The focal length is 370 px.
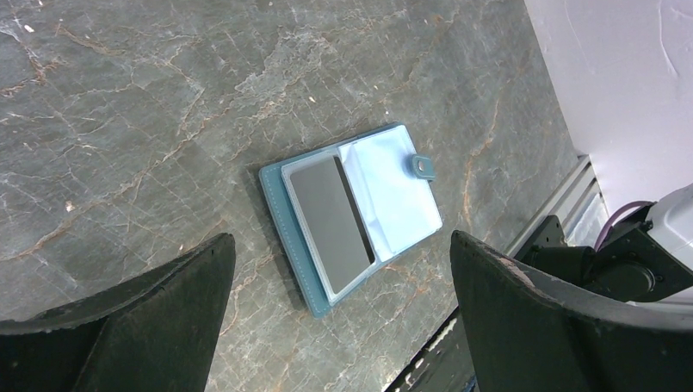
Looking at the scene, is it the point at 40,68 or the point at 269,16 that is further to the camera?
the point at 269,16

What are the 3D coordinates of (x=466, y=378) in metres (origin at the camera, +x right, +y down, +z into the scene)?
(0.111, 0.169, 0.343)

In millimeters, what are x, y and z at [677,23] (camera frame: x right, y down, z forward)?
(439, -228, 490)

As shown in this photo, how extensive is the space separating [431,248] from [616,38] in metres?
0.463

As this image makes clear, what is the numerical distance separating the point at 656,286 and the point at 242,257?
14.06 inches

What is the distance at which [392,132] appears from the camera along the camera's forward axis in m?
0.312

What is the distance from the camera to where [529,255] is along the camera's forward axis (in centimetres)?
43.3

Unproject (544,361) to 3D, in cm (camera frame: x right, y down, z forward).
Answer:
(4.2, 3.5, 7.9)

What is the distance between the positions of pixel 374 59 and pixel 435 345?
0.259 meters

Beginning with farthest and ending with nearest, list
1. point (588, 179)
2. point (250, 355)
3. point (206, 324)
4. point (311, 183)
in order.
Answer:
point (588, 179), point (311, 183), point (250, 355), point (206, 324)

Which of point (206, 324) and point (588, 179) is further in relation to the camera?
point (588, 179)

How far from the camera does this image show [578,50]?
0.574m

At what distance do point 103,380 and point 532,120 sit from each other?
0.562 metres

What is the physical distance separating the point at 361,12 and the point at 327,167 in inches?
6.32

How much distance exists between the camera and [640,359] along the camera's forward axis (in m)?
0.053

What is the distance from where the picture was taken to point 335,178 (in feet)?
0.891

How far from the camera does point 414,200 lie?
0.313m

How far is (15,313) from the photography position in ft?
0.534

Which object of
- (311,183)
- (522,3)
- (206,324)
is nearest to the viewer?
(206,324)

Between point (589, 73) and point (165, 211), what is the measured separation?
25.13 inches

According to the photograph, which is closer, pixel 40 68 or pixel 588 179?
pixel 40 68

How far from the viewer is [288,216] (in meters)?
0.238

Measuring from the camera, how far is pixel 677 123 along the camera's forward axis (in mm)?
532
